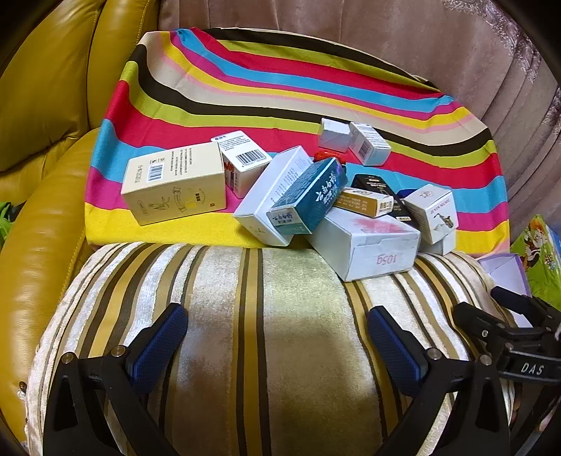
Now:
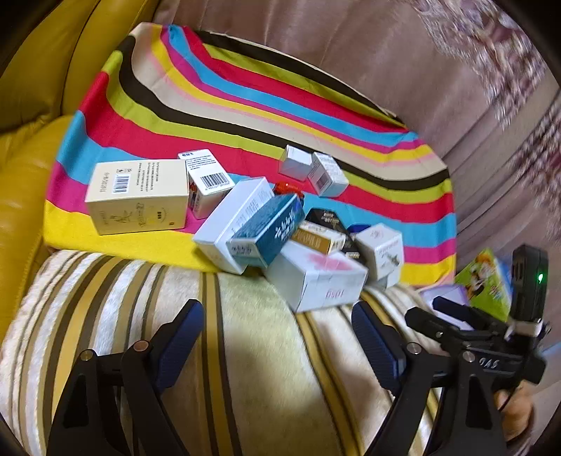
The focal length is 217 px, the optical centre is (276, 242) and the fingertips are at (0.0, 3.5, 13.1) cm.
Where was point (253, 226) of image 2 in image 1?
[292, 193]
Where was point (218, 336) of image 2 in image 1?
[257, 310]
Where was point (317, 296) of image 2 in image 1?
[367, 262]
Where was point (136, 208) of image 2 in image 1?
[173, 193]
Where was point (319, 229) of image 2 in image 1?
[365, 192]
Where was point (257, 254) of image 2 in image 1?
[298, 219]
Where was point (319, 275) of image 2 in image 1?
[367, 238]
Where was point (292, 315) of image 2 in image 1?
[341, 284]
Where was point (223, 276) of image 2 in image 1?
[267, 250]
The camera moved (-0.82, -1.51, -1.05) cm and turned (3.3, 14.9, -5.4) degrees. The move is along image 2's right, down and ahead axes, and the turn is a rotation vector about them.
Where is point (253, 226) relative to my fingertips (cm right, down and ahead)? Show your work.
In image 1: (292, 193)
Lens distortion: too large to triangulate
Depth: about 16.2 cm
Right of the camera = (x - centre x) * depth / focal length = (253 - 276) * 16.2 / 217 = -1.7 cm
Down from the camera = (y - centre y) * depth / focal length = (226 - 242) * 16.2 / 217 = -1.2 cm
From the fingertips = (right, down, depth) - fingertips = (-1.7, -1.2, 16.2) - (0.0, 3.5, 13.1) = (-1.7, -4.7, 3.1) cm
Between the fingers? no
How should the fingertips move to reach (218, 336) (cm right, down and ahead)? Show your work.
In image 1: (257, 310)
Lens distortion: too large to triangulate
Depth: about 11.4 cm
Right of the camera: about -3.4 cm
Down from the camera: about 5.5 cm
From the fingertips = (right, down, depth) - fingertips = (-3.4, 5.5, 11.4) - (0.0, 3.5, 13.1) = (-3.4, 2.0, -1.7) cm
Between the fingers? maybe
